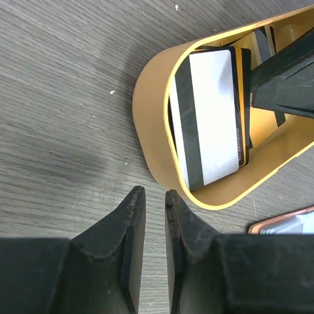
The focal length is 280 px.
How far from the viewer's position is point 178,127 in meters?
0.171

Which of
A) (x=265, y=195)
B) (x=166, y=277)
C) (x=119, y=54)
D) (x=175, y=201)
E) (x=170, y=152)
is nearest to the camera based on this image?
(x=175, y=201)

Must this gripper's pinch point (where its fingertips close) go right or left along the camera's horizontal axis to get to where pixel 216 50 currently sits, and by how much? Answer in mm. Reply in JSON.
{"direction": "right", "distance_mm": 40}

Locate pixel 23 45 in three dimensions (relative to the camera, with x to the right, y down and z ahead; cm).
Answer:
(-6.6, -5.5, 14.0)

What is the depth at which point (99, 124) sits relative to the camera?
0.551ft

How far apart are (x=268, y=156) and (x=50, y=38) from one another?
0.562 feet

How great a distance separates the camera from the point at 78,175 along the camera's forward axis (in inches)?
6.53

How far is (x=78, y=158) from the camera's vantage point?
16.4 centimetres

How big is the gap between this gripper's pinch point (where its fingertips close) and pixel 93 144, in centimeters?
4.8

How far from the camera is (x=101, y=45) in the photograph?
6.35 inches

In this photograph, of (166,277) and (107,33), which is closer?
(107,33)

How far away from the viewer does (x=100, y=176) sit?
0.570 ft

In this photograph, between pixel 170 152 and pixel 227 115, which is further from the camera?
pixel 227 115

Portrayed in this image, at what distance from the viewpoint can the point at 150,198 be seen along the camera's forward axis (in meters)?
0.197

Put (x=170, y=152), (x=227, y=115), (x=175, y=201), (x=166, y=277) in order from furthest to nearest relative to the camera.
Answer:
(x=166, y=277)
(x=227, y=115)
(x=170, y=152)
(x=175, y=201)

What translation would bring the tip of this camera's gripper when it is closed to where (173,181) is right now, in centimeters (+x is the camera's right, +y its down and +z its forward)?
(1.1, -0.5, 1.2)

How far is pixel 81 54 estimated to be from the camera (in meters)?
0.156

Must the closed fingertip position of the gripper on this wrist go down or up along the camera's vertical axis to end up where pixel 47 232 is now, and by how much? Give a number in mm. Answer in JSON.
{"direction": "down", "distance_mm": 24}

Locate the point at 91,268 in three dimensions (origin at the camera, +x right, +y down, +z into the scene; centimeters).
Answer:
(-1.1, 1.8, 4.6)

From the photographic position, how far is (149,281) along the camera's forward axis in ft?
0.686

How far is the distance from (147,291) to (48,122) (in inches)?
5.58

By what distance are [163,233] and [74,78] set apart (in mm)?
123

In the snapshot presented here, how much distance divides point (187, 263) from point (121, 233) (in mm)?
42

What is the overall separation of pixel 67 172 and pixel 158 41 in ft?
0.328

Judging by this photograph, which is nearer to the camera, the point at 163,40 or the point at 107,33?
the point at 107,33

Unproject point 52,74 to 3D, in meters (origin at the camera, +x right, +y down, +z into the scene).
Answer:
(-0.055, -0.044, 0.149)
